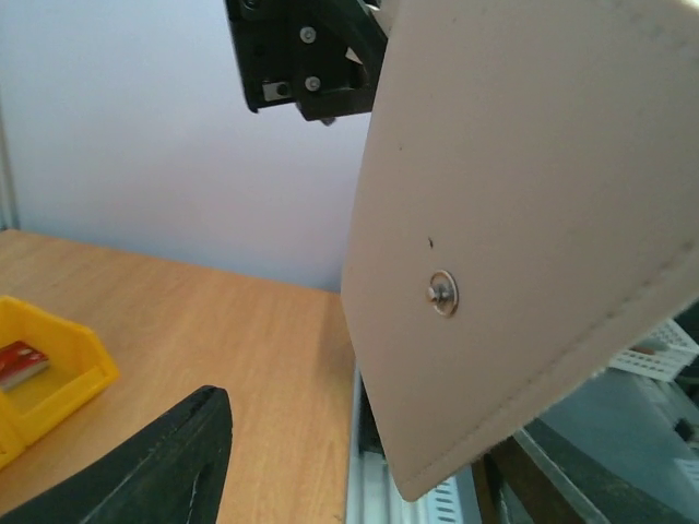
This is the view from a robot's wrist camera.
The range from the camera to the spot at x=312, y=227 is 32.2 in.
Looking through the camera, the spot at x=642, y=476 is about 22.4 in away.
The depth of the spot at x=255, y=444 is 19.9 in.
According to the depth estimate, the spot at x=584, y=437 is 24.2 in from the camera.
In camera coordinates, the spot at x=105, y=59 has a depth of 27.9 in.
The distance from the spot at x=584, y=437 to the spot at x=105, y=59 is 37.8 in.
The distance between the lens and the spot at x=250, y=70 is 8.2 in.
